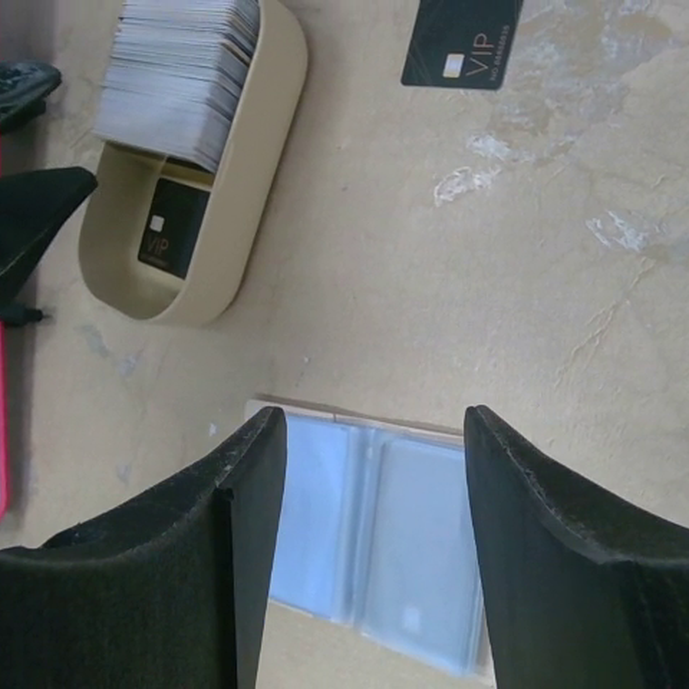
the black card at [460, 49] L/R of the fingertips: Right.
remaining fingertip advance to the black card at [460, 49]: 8 in.
